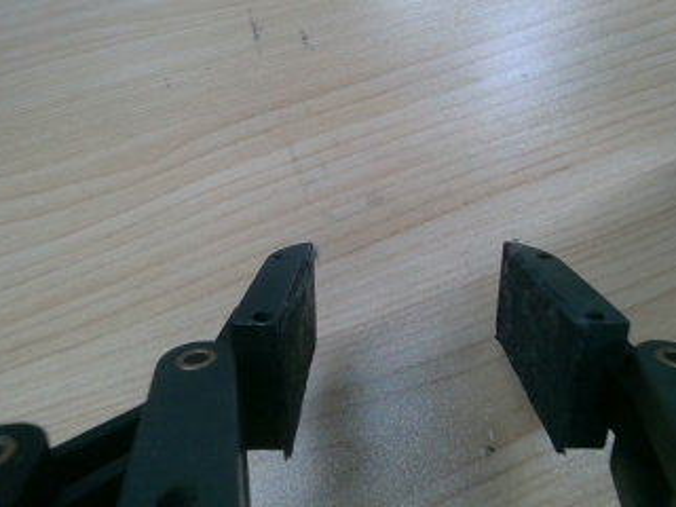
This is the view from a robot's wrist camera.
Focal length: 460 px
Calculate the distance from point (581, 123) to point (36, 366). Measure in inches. about 7.6 inches
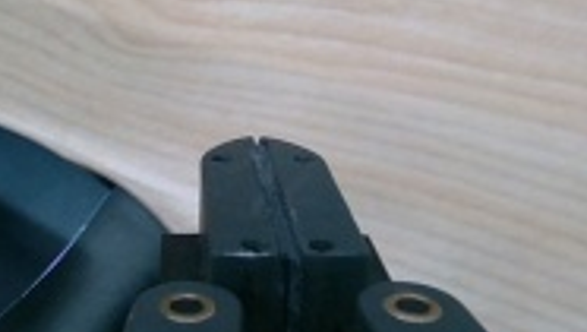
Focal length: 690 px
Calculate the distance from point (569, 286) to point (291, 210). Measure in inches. about 3.4 inches
